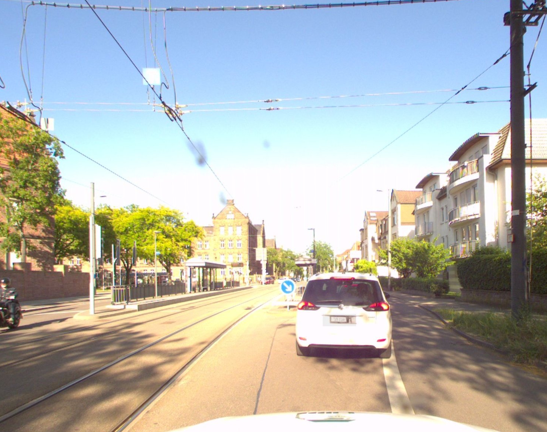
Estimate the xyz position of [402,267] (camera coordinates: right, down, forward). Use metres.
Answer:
(12.34, 4.75, 32.58)

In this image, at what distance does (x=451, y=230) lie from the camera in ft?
95.9

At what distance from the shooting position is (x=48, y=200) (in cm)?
3667

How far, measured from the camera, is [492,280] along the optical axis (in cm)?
1446

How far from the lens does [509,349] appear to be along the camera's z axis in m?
6.00

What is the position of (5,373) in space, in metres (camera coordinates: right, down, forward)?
(-4.57, 2.71, 6.53)

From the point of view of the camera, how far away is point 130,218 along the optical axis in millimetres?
57736

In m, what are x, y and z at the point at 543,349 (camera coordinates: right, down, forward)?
(4.64, 2.22, 5.35)

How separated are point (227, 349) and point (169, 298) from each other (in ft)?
57.9

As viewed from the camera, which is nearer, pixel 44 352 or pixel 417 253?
pixel 44 352

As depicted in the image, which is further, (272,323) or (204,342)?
(272,323)

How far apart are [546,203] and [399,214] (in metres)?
30.7

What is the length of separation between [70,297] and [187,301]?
44.0 feet

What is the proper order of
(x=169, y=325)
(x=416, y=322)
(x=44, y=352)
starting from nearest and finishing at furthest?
1. (x=44, y=352)
2. (x=416, y=322)
3. (x=169, y=325)

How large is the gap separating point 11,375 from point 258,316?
8669 mm

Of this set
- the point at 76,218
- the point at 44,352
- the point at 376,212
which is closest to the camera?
the point at 44,352

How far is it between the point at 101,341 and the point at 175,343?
2.09 metres

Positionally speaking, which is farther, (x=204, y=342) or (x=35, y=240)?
(x=35, y=240)

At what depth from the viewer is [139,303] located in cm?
1932

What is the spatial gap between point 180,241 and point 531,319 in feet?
184

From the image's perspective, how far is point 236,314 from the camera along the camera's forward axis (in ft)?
49.8

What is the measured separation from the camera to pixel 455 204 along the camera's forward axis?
2880 cm

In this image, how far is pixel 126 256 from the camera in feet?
175
